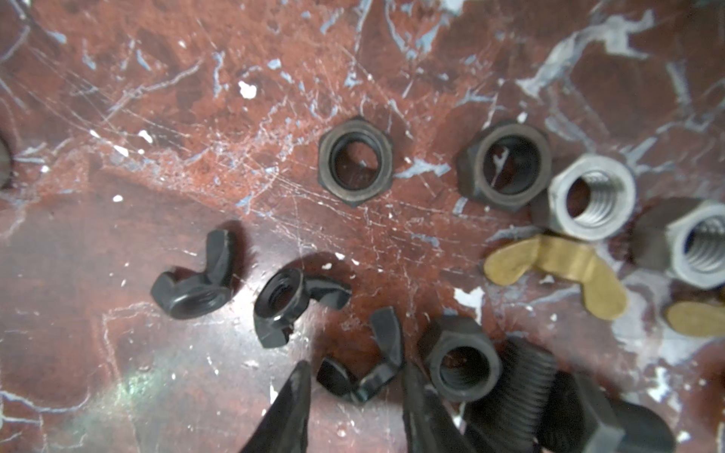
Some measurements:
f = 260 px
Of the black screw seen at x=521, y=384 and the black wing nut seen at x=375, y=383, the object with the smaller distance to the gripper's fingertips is the black wing nut.
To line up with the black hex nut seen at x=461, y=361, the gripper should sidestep right.
